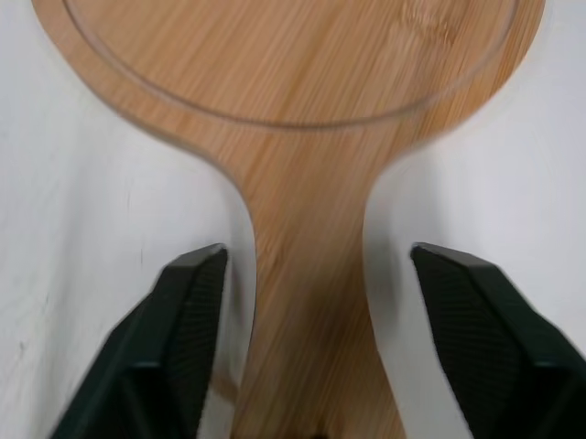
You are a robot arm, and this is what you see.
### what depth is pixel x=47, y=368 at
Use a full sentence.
The camera sees pixel x=47, y=368 at a depth of 9.9 cm.

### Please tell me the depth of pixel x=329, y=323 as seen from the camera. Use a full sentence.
The camera is separated from pixel x=329, y=323 by 10.0 cm.

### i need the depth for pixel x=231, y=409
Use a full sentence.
In camera coordinates, pixel x=231, y=409 has a depth of 9.4 cm.

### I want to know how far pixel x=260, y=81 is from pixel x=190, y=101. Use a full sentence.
A string stretched from pixel x=260, y=81 to pixel x=190, y=101 would measure 2.4 cm.

